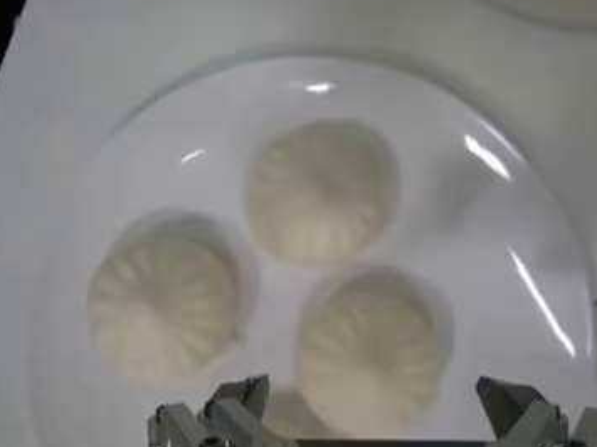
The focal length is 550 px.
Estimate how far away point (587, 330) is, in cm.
32.4
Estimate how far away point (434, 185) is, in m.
0.331
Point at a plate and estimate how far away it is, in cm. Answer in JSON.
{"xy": [480, 242], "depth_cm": 33.1}
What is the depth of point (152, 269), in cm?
28.9
